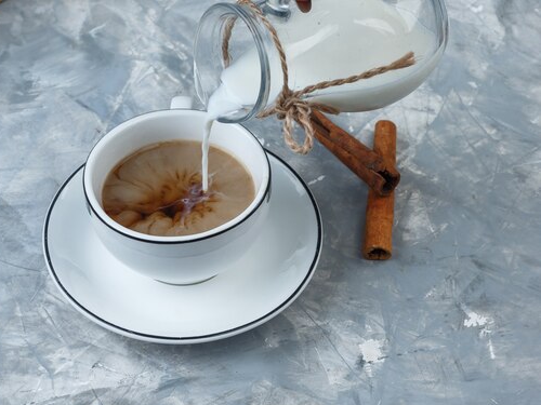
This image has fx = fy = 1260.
the white coffee cup near (190, 246) aperture needed:
3.5 in
the white saucer near (197, 300) breadth:
5.4 in
estimated depth of the white saucer near (197, 300):
25.7 in
required jaw opening for the cinnamon stick near (381, 202):
0.6 in
the white coffee cup near (190, 246) z-depth:
24.3 in
the cinnamon stick near (381, 202) depth estimate:
27.7 in
